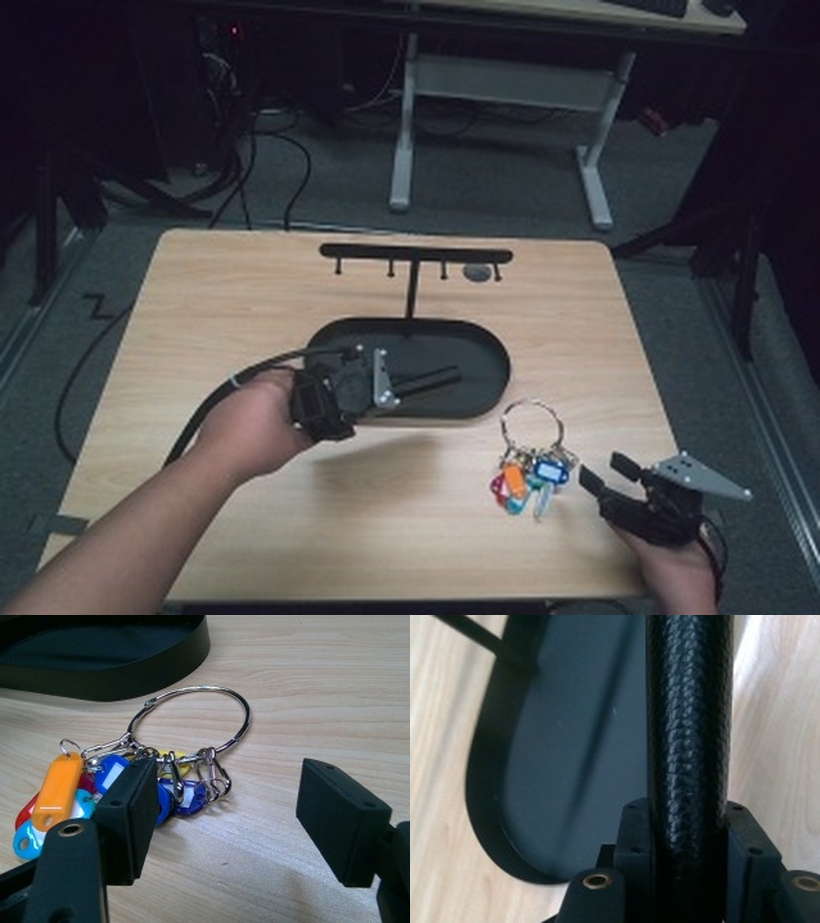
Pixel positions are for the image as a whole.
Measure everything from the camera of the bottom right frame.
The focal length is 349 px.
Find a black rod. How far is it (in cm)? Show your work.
Position in the image: (687, 718)
Edges: (651, 807), (724, 807)
Apparent span = 724 - 651 = 73 px
Actual span ≈ 1.9 cm
Depth = focal length × actual span / apparent span = 349 × 1.9 / 73 = 9.1 cm
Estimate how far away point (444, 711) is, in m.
0.321
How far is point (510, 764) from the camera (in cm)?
28.8
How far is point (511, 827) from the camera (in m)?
0.283
